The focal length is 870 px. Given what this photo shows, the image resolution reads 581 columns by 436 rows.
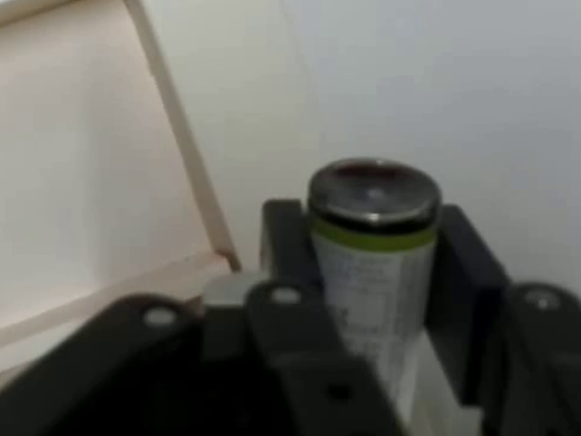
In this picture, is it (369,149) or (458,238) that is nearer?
(458,238)

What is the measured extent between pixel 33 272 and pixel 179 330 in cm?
13.9

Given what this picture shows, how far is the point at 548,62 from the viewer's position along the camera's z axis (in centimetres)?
28.0

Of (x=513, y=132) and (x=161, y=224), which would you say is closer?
(x=161, y=224)

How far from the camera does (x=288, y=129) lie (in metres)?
0.232

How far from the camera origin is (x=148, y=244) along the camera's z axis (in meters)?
0.251

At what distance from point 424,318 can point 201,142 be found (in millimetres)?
85

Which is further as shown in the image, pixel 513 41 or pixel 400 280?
pixel 513 41

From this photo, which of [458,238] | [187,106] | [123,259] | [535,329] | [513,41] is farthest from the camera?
[513,41]

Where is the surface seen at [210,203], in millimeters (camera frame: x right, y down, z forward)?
(-22, -4, 237)

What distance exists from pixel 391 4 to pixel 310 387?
0.187 m

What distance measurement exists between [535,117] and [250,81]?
0.101 metres

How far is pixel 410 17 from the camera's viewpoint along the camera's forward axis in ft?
0.877

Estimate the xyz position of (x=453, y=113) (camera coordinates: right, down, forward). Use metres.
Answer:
(0.050, -0.032, 0.274)

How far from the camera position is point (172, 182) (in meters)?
0.251

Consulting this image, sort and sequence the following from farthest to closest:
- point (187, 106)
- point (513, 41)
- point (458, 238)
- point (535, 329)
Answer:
point (513, 41)
point (187, 106)
point (458, 238)
point (535, 329)

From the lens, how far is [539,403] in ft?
0.364

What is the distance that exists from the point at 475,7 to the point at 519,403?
178mm

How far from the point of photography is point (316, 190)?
0.528 ft

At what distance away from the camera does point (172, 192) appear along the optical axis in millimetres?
251

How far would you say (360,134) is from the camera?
0.876 ft

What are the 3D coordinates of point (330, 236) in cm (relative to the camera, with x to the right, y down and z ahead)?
(0.7, 0.3, 15.6)
